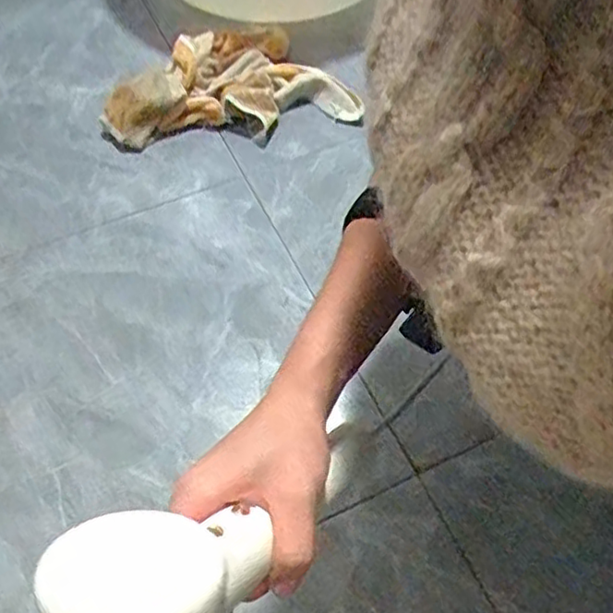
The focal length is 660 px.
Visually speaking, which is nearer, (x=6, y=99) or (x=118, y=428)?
(x=118, y=428)

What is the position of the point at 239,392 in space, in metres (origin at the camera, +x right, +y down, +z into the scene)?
(-0.063, 0.081, 0.618)

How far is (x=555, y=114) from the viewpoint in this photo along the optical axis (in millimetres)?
236

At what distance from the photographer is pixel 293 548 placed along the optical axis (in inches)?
12.50

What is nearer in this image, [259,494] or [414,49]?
[414,49]

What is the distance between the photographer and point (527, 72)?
0.770 ft

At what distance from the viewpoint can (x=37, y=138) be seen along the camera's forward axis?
0.769 metres

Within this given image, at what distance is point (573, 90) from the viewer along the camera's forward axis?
0.231 metres

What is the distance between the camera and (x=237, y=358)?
2.082 feet

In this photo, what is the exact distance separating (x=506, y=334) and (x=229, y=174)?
0.553 metres

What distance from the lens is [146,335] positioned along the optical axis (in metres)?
0.643

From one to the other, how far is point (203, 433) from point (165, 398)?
49mm

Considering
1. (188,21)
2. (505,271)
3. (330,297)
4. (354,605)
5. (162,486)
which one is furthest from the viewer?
(188,21)

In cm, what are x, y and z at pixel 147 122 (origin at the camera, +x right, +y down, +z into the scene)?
(-18.5, -21.4, 76.4)

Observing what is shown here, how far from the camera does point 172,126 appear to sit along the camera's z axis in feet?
2.549

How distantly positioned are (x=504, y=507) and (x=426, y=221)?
0.385 m

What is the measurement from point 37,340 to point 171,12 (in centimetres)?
55.6

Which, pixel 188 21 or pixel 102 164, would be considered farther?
pixel 188 21

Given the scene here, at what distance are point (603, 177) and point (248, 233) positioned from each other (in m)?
0.509

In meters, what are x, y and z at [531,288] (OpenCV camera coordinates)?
(0.083, -0.007, 0.243)

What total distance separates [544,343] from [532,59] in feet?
0.333

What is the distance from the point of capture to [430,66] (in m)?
0.261

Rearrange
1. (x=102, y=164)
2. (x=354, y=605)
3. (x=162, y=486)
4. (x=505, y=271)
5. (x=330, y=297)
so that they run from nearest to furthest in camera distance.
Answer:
1. (x=505, y=271)
2. (x=330, y=297)
3. (x=354, y=605)
4. (x=162, y=486)
5. (x=102, y=164)
